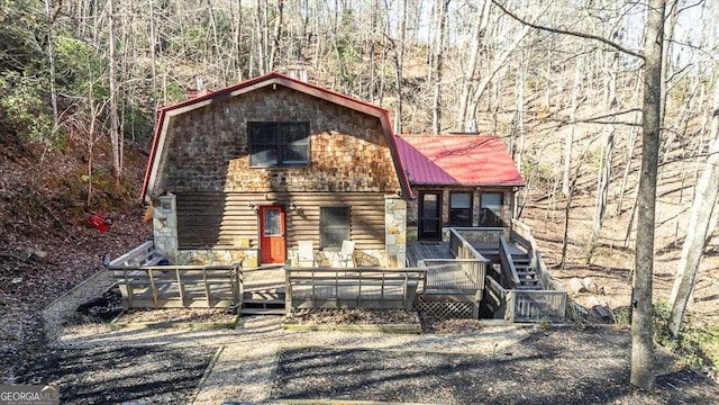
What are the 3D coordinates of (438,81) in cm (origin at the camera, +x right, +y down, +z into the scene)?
(450, -686, 2375)

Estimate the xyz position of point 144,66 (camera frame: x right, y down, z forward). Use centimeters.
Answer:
(-1363, -858, 2648)

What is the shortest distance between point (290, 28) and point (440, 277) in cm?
3155

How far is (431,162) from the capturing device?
16.2 metres

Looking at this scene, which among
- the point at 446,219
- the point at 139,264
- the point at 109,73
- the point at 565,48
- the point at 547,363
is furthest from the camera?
the point at 565,48

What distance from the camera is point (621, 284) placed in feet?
57.1

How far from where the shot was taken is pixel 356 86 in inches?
1361

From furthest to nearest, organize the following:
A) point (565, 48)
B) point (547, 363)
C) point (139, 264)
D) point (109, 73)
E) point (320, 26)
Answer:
1. point (320, 26)
2. point (565, 48)
3. point (109, 73)
4. point (139, 264)
5. point (547, 363)

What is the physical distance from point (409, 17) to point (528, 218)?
59.0 feet

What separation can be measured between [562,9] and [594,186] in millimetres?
17329

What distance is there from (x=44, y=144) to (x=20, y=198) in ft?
12.4

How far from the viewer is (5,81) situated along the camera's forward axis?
1415cm

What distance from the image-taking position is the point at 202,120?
37.3 feet

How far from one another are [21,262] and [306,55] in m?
31.4

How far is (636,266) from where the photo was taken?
7.22 metres

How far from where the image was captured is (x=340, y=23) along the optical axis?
124ft

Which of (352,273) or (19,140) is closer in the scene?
(352,273)

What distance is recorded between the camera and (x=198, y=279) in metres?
10.4

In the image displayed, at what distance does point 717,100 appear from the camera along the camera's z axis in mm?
10742

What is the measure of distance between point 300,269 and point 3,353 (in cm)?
579

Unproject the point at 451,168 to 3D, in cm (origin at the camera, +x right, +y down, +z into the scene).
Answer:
(350, -131, 1596)

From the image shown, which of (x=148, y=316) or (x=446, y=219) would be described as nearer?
(x=148, y=316)

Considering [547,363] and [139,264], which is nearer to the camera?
[547,363]
